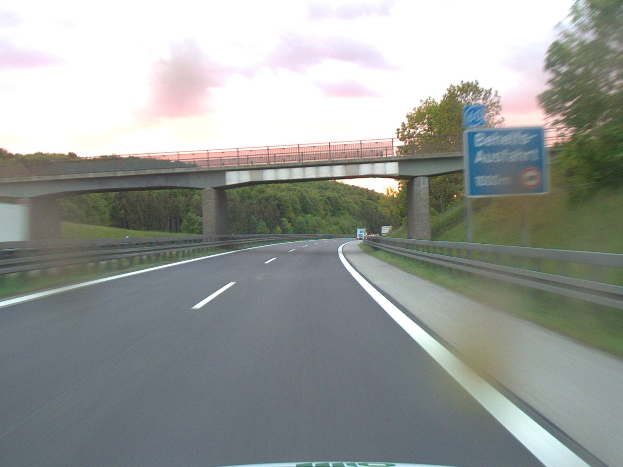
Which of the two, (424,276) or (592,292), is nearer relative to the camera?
(592,292)

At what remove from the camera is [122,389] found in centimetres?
605

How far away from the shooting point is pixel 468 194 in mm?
19087

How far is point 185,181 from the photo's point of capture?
1843 inches

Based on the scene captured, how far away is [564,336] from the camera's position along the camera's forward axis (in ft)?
31.0

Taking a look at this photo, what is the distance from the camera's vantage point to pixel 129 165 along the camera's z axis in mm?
46918

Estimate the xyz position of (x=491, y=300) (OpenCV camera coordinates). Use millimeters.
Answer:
(3904, 1395, 13676)

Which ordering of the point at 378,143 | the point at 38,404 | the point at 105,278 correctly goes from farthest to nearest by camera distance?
1. the point at 378,143
2. the point at 105,278
3. the point at 38,404

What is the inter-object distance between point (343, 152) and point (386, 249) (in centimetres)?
1011

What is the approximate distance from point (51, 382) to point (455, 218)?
46672 millimetres

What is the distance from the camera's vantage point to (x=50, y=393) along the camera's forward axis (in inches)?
233

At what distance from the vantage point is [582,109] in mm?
24184

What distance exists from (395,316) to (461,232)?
27.8 meters

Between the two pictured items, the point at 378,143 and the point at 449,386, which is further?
the point at 378,143

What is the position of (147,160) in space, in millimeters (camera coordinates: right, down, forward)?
(-12190, -5191, 46822)

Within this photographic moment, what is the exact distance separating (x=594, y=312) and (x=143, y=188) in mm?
42170

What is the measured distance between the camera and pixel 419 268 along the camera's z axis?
81.2 ft

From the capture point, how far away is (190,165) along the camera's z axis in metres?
46.4

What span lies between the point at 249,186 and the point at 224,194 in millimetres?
2071

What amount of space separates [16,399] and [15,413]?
1.38ft

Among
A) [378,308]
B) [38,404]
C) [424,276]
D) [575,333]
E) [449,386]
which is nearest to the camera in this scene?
[38,404]

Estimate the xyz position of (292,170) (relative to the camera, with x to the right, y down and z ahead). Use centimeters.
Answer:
(-137, -439, 4584)

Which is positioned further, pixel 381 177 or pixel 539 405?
pixel 381 177
